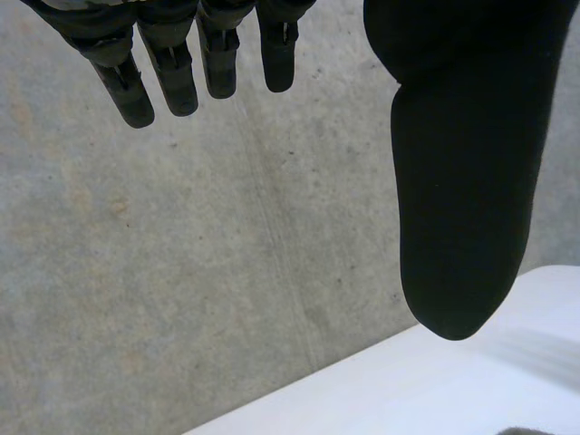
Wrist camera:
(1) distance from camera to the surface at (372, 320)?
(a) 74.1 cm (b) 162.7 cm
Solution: a
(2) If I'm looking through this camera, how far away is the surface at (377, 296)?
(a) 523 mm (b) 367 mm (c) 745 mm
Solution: c
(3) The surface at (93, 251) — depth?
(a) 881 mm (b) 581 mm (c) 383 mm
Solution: b
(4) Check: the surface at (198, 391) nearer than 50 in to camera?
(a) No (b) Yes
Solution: b
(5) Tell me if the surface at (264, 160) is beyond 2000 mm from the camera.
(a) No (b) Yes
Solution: a
